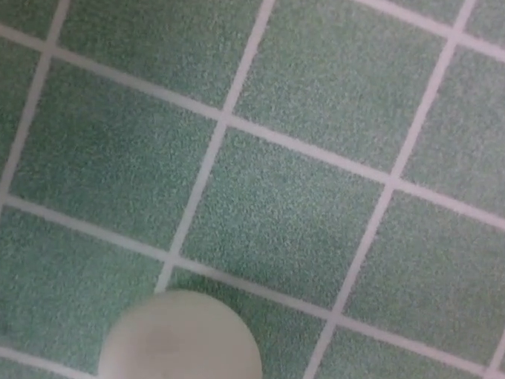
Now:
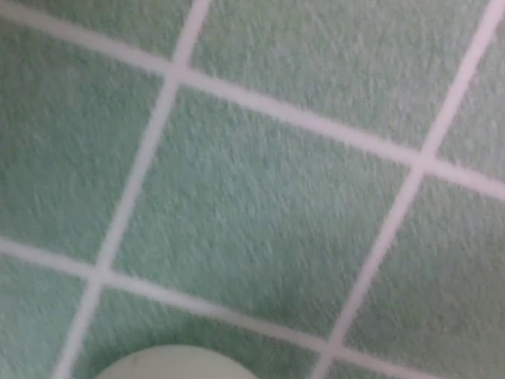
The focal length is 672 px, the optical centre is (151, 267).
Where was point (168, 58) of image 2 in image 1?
[220, 108]
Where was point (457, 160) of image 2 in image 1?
[416, 180]
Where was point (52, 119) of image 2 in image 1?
[143, 150]
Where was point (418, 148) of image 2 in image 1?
[388, 172]
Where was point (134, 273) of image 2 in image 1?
[195, 258]
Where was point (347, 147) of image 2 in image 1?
[341, 170]
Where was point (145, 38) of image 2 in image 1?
[205, 98]
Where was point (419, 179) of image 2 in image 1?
[391, 193]
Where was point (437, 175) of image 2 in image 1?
[402, 191]
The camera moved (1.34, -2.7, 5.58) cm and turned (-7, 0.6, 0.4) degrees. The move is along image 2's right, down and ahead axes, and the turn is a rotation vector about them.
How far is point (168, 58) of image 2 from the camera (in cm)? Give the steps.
Same point in image 1: (220, 108)
Lens distortion: small
With the camera's turn undone = (220, 108) rotated by (7, -0.6, -0.4) degrees = (214, 18)
Parallax in x = 214 - 168 = 46 px
Pixels from centre = 214 - 151 = 63 px
Depth = (focal length * move right - pixels from centre * move ahead) / parallax = (672 * 1.34 - 63 * 5.58) / 46 = (900.48 - 351.54) / 46 = 548.94 / 46 = 11.9 cm
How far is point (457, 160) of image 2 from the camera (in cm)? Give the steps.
Same point in image 1: (416, 180)
Lens distortion: small
With the camera's turn undone = (416, 180) rotated by (7, -0.6, -0.4) degrees = (413, 93)
Parallax in y = 93 - 160 = -67 px
Pixels from centre = 93 - 267 = -174 px
Depth = (focal length * move down - pixels from centre * move ahead) / parallax = (672 * (-2.7) - (-174) * 5.58) / (-67) = (-1814.4 - (-970.92)) / (-67) = -843.48 / (-67) = 12.6 cm
